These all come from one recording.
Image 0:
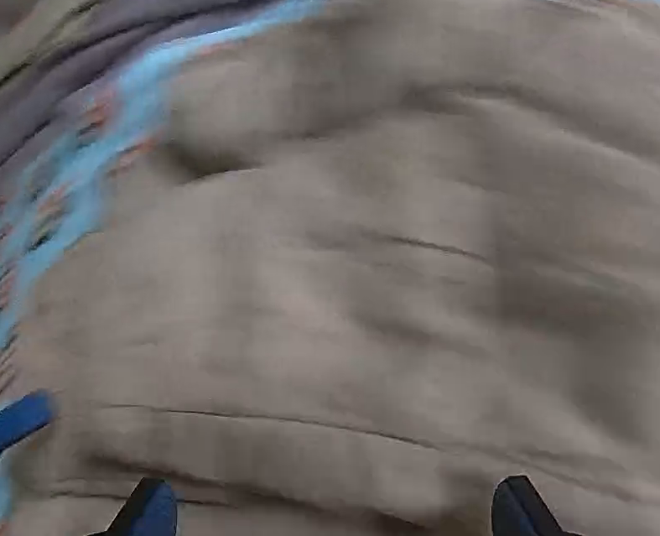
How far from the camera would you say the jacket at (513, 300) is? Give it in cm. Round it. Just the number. 16
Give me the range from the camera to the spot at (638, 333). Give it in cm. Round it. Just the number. 13
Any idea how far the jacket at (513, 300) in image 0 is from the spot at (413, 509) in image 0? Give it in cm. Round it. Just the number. 7
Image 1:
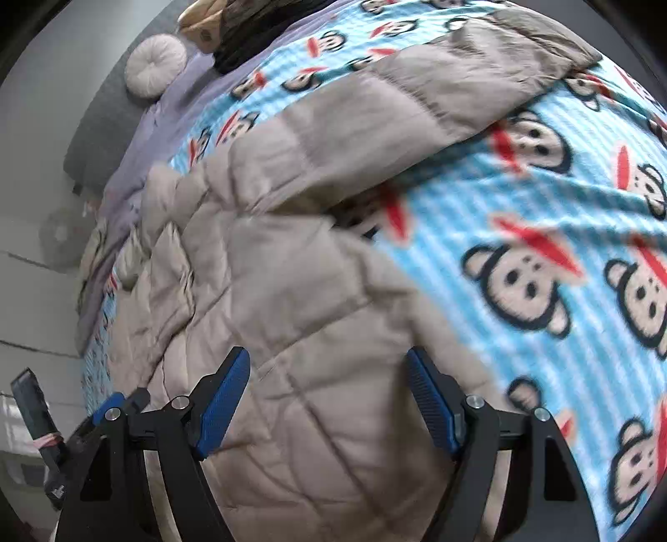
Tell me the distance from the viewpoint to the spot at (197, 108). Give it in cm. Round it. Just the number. 45
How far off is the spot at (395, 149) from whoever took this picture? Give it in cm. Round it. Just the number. 15
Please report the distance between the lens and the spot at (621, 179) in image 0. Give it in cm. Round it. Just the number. 15
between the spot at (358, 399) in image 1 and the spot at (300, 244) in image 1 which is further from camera spot at (300, 244) in image 1
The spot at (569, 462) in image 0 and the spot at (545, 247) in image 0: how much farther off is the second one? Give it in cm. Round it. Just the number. 3
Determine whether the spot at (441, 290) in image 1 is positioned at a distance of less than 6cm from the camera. No
